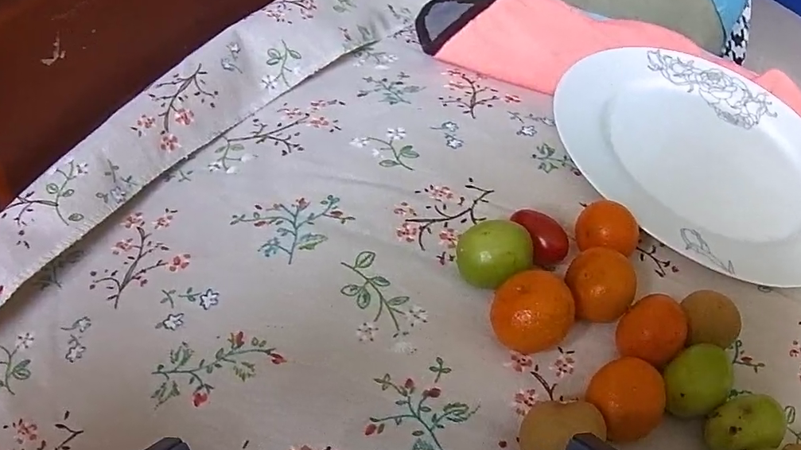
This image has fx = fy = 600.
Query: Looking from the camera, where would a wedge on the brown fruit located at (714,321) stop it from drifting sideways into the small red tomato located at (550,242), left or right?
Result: left
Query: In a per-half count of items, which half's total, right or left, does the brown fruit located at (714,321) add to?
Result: right
